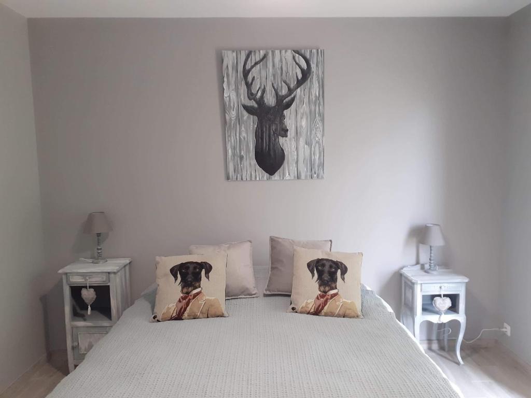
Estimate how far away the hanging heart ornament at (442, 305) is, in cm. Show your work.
Edges: (432, 303), (451, 303)
True span: about 14.6 cm
Span in pixels = 451 - 432 = 19 px
Focal length: about 390 px
Distance = focal length * true span / span in pixels = 390 * 14.6 / 19 = 299.7 cm
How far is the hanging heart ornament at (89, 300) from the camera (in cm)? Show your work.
Edges: (81, 288), (90, 313)
True span: about 20.0 cm
Span in pixels = sqrt((90 - 81)^2 + (313 - 288)^2) = 27 px
Distance = focal length * true span / span in pixels = 390 * 20.0 / 27 = 288.9 cm
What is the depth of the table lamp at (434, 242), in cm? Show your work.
Edges: (428, 223), (437, 270)
True span: about 37.3 cm
Span in pixels = sqrt((437 - 428)^2 + (270 - 223)^2) = 48 px
Distance = focal length * true span / span in pixels = 390 * 37.3 / 48 = 303.1 cm
